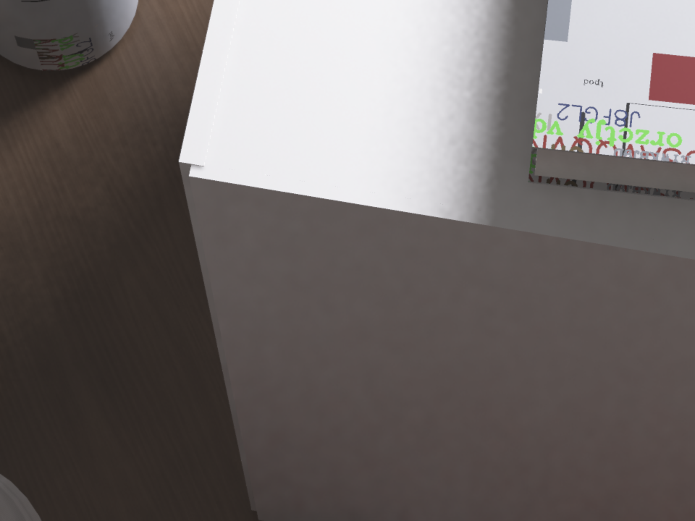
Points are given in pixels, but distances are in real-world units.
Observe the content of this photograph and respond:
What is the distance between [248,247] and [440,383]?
11.9 cm

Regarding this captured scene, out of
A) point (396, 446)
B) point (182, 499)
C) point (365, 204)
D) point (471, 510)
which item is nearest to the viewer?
point (365, 204)

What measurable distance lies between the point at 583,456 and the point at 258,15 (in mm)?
248

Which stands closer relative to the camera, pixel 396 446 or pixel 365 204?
pixel 365 204

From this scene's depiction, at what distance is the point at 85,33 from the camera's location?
116.8cm

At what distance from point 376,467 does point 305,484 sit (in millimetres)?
51

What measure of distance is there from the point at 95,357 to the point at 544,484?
240 mm

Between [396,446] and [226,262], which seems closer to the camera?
[226,262]

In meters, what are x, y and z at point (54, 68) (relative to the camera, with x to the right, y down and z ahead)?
(-0.127, -0.083, 1.192)

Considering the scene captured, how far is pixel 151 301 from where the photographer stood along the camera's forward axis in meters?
1.164

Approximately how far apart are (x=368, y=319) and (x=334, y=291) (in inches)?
0.93

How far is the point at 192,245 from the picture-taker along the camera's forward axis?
1.172 m

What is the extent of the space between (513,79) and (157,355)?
41.4 centimetres

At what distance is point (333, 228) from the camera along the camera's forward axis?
2.570 feet

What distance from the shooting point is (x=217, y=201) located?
2.559 feet

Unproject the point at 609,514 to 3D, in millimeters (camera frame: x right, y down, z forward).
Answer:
(97, 94, 1021)

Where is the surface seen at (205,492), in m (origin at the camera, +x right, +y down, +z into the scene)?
(-0.059, 0.096, 1.136)

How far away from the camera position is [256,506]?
1110 mm

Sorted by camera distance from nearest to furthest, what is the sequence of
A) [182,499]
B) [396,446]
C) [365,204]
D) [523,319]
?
[365,204]
[523,319]
[396,446]
[182,499]

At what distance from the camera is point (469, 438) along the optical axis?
0.961m

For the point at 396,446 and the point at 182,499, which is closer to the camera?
the point at 396,446

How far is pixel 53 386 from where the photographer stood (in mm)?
1153

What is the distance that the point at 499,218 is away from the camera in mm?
759
